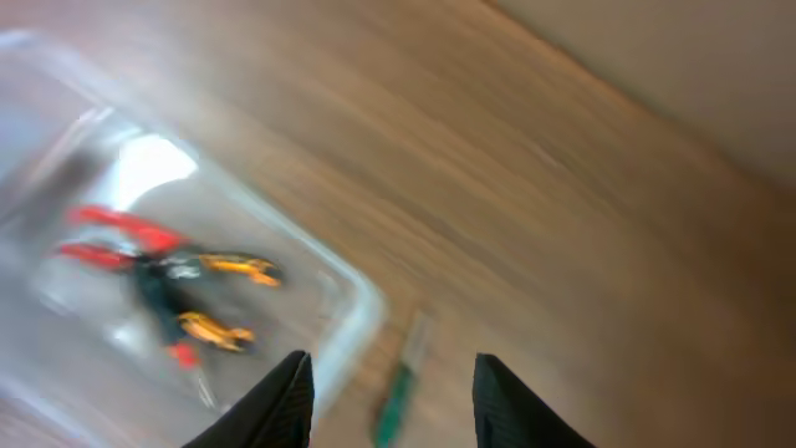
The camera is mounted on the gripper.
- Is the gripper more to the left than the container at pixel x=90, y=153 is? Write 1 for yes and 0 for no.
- 0
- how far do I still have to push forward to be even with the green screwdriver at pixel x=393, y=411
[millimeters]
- 189mm
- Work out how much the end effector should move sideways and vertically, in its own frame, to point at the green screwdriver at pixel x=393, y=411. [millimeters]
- 2mm to the left, then 236mm down
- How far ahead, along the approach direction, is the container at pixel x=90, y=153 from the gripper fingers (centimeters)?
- 27.3cm
